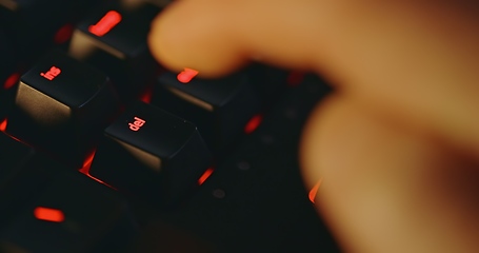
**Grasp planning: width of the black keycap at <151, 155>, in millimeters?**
Somewhere near 19 mm.

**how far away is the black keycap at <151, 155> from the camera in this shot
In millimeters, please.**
185 mm or so.

